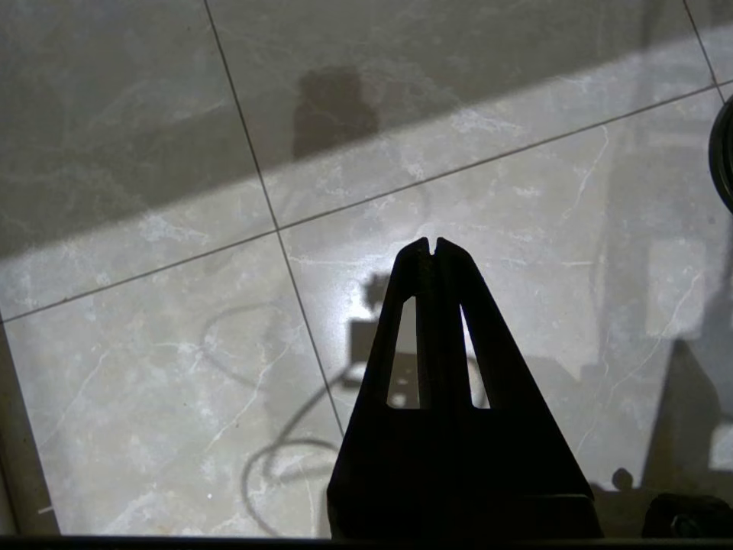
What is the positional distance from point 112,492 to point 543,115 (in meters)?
0.74

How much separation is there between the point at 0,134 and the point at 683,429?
97.3cm

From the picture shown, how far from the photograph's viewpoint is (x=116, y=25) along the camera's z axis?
0.70 meters

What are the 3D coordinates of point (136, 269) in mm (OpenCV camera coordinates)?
(-299, -7, 662)

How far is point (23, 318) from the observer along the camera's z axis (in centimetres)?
66.8

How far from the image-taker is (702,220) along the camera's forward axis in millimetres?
625

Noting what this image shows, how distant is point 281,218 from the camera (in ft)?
2.16

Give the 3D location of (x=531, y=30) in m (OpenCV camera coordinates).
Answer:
(0.222, -0.328, 0.663)

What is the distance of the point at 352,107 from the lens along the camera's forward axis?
668mm

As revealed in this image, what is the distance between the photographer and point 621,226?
63.1 cm

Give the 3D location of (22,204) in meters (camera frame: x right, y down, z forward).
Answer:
(-0.456, -0.094, 0.681)

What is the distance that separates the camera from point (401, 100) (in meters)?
0.67

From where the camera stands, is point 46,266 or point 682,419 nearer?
point 682,419

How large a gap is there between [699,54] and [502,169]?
31.0 centimetres

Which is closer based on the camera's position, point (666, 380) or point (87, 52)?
point (666, 380)

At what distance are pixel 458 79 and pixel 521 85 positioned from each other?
8.5 centimetres

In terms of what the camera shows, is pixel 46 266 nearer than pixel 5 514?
No

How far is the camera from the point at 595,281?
62.6 centimetres

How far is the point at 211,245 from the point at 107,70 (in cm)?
28.2

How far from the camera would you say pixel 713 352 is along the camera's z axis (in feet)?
2.00

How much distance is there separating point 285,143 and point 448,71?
237 mm
